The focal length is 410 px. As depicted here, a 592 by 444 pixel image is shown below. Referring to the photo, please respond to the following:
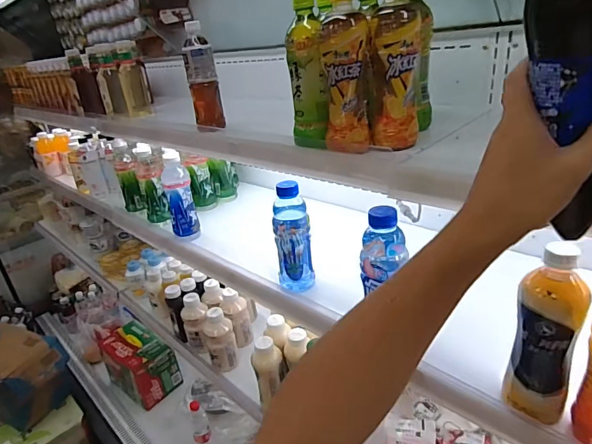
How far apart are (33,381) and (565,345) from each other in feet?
4.809

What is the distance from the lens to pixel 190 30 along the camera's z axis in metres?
0.807

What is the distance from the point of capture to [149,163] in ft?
3.422

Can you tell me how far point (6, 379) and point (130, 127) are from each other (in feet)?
2.913

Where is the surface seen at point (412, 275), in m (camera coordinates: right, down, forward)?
(0.085, 0.040, 0.311)

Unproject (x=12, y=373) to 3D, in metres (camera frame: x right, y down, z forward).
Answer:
(-0.945, 0.502, 1.293)

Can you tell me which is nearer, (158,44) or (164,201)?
(164,201)

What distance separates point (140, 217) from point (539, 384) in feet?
3.406

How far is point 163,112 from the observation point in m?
1.423

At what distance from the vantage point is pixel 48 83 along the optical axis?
4.624 feet

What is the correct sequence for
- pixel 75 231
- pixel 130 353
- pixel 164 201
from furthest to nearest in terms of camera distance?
pixel 75 231
pixel 130 353
pixel 164 201

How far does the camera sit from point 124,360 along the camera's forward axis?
1.368m

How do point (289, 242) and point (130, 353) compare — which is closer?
point (289, 242)

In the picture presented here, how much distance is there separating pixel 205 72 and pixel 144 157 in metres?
0.332

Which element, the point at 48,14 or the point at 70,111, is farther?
the point at 48,14

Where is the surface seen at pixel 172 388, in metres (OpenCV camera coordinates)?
(-0.466, 0.626, 1.502)

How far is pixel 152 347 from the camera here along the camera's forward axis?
145.3 cm

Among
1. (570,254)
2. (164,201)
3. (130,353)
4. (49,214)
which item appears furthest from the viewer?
(49,214)

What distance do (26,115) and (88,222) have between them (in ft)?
2.410

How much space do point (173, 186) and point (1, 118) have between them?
195.6cm

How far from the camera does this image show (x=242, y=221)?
4.001 feet

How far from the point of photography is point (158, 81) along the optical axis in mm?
1413

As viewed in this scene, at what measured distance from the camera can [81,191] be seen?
4.455ft
